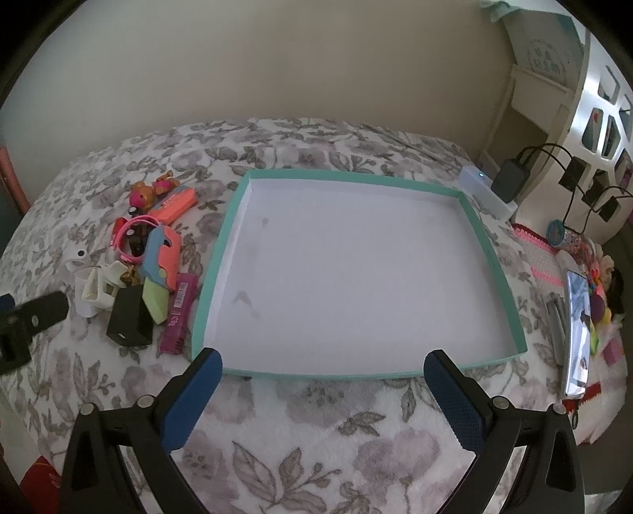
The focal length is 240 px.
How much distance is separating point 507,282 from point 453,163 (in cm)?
30.6

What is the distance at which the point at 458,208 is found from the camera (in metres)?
0.290

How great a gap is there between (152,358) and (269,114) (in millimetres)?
535

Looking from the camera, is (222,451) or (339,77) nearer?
(222,451)

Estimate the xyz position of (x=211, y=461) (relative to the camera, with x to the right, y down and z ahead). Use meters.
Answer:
(-0.083, 0.138, 0.132)

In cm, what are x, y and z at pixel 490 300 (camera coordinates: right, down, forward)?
(18.8, 2.4, 22.2)

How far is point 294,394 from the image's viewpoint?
170 millimetres

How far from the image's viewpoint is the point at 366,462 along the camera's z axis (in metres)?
0.141

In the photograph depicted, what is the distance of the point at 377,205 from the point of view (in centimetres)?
28.6

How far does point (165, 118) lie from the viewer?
42.9 cm

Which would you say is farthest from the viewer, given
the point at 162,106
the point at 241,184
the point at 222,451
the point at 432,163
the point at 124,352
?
the point at 162,106

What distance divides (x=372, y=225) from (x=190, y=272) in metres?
0.204

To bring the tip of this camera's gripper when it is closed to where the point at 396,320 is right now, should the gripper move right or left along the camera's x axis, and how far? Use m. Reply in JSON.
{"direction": "right", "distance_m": 0.065}

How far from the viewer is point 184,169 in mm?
321

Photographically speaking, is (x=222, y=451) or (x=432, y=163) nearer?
(x=222, y=451)

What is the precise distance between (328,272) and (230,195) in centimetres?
17.1

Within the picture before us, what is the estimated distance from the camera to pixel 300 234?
0.827 ft

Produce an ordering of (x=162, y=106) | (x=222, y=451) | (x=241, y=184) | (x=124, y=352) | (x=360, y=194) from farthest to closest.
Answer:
(x=162, y=106) → (x=360, y=194) → (x=241, y=184) → (x=124, y=352) → (x=222, y=451)

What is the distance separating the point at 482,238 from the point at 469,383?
0.791ft

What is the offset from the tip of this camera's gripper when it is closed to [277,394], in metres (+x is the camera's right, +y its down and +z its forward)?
(-0.034, 0.051, 0.040)

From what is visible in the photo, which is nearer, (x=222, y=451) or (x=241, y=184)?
(x=222, y=451)

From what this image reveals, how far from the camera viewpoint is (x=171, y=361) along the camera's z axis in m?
0.173

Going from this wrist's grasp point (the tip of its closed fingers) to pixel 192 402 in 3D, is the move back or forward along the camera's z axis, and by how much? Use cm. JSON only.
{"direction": "back", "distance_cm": 5.8}

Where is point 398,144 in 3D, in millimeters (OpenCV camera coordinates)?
(149, -259, 402)

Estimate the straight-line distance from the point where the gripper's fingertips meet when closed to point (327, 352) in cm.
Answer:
6.3

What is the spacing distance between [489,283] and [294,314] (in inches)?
8.60

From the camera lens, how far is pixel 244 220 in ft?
0.850
